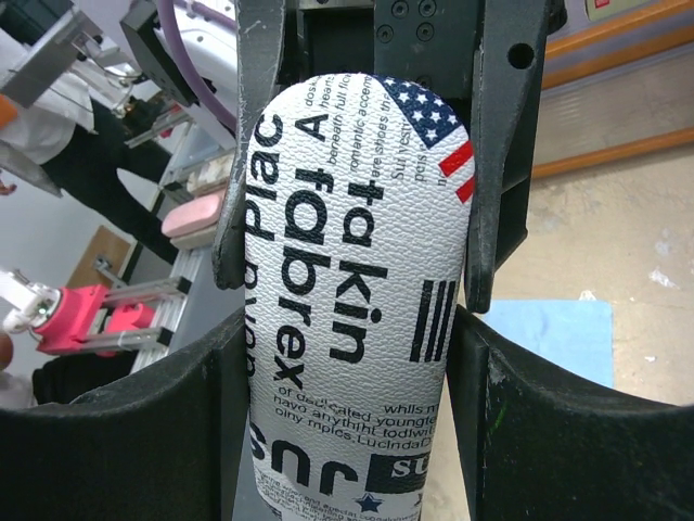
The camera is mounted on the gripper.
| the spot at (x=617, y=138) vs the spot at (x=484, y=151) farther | spot at (x=617, y=138) |
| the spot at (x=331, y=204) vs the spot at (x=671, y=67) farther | spot at (x=671, y=67) |
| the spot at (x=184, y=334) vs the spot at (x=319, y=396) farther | spot at (x=184, y=334) |
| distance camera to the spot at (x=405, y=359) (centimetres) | 11.0 |
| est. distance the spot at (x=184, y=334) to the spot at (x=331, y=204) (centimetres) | 71.0 |
